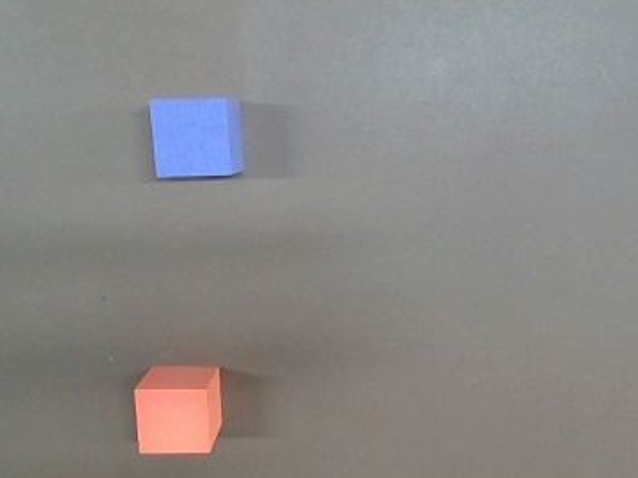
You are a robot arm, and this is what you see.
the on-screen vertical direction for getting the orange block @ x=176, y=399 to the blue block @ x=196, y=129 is up
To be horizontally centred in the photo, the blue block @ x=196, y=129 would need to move right.
